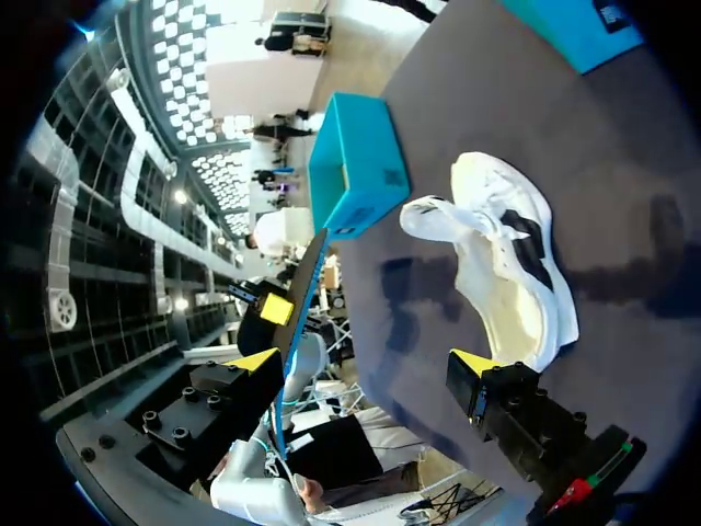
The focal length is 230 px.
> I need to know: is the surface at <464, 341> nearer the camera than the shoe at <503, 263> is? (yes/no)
no
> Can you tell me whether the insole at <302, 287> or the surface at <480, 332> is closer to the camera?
insole at <302, 287>
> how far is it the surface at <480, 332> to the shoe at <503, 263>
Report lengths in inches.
7.9
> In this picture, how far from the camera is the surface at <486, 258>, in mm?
224
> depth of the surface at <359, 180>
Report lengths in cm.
42.5
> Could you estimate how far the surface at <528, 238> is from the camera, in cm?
19.3
